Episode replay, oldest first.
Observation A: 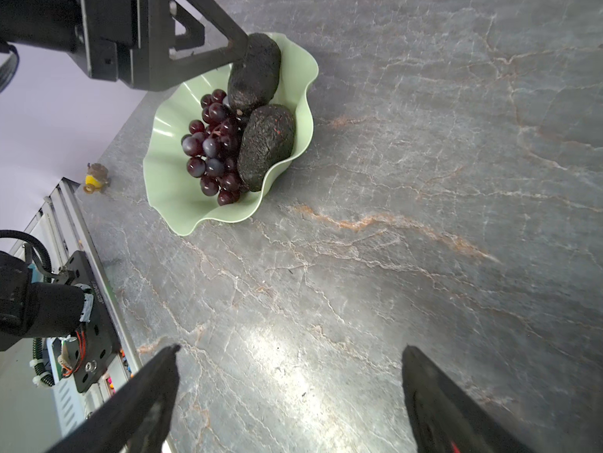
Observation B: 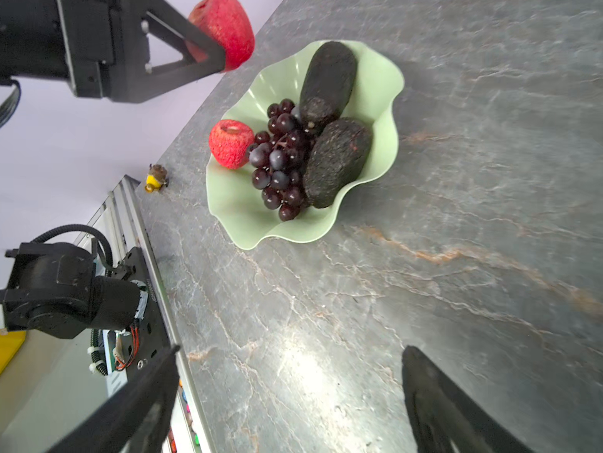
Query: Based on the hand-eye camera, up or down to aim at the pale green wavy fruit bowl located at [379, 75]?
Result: Up.
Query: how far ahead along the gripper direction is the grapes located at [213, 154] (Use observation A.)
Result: 20.2 cm.
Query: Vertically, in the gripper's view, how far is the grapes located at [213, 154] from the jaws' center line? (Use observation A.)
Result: 1.8 cm up.
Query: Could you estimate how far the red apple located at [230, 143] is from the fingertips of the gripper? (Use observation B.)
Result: 23.7 cm.
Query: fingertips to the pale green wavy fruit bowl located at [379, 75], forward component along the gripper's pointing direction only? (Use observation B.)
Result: 20.5 cm.
